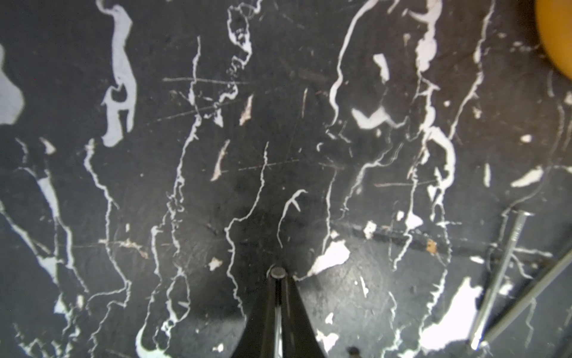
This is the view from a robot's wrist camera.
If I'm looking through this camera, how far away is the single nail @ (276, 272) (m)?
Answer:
0.09 meters
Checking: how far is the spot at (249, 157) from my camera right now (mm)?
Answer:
81 millimeters
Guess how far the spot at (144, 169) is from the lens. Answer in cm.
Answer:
8 centimeters
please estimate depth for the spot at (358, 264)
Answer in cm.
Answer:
9 centimeters
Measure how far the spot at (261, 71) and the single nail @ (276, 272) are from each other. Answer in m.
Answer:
0.08 meters
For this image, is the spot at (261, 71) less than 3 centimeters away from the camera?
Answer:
Nope
